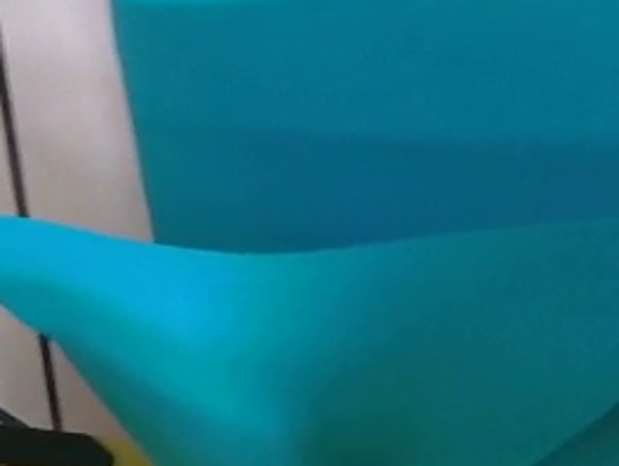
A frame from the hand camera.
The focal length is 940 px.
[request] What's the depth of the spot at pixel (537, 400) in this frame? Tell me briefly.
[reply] It's roughly 80 millimeters from the lens.
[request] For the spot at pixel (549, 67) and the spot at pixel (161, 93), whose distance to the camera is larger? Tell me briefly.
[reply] That's the spot at pixel (161, 93).
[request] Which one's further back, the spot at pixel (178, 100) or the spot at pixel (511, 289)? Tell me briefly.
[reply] The spot at pixel (178, 100) is further.
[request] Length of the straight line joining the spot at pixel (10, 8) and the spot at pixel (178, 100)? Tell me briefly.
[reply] I get 37 millimeters.
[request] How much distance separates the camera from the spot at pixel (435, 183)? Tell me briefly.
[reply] It's 89 millimeters away.
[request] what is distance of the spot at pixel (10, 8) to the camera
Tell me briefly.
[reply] The depth is 133 millimeters.
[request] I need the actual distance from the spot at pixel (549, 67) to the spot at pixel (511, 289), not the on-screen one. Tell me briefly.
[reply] Roughly 19 millimeters in a straight line.
